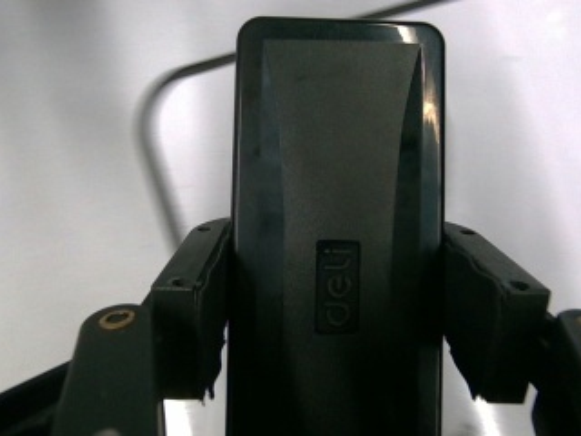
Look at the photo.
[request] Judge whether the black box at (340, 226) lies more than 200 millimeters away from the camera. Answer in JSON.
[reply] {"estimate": false}
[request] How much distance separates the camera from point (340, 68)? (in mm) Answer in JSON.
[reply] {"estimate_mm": 80}
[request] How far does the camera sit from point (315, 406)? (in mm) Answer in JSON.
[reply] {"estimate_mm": 77}
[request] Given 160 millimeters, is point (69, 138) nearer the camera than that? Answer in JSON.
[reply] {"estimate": true}
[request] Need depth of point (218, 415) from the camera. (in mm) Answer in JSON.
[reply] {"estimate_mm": 102}
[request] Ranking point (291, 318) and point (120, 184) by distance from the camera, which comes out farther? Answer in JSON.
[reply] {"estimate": "point (120, 184)"}
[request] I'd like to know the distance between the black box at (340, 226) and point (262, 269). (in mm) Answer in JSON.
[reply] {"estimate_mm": 18}
